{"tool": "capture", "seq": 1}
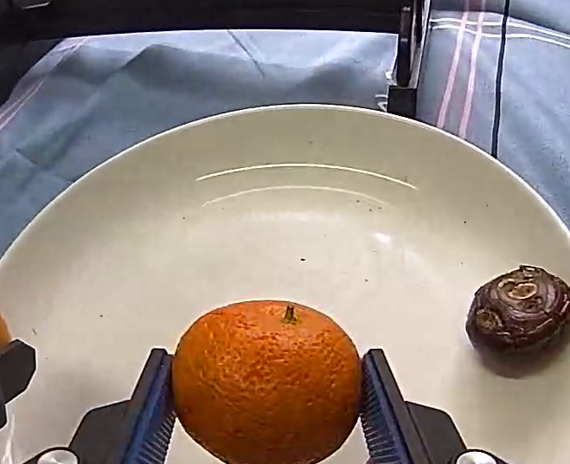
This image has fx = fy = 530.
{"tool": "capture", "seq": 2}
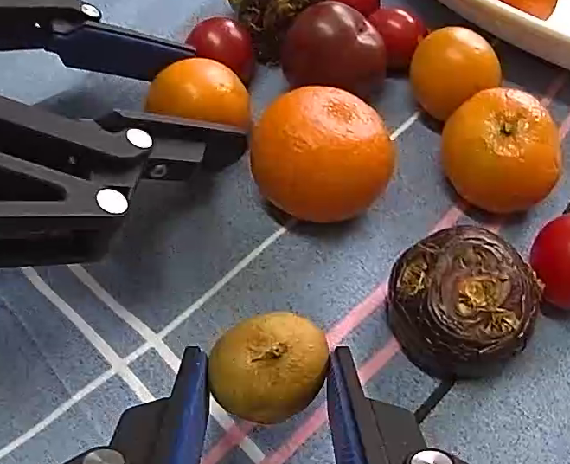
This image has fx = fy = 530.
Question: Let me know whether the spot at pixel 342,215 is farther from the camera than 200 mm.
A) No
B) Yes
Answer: A

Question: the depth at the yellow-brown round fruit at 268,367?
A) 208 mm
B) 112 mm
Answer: B

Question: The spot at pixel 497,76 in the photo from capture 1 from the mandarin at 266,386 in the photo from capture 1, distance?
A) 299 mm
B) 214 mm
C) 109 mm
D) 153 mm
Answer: A

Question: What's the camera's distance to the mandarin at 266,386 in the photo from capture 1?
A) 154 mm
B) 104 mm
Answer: B

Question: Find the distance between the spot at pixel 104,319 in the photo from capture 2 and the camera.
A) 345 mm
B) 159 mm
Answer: B

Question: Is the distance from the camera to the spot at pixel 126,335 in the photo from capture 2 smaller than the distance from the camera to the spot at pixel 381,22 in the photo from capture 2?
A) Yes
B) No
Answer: A

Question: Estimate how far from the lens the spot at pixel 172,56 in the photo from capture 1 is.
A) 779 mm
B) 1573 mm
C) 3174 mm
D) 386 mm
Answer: D

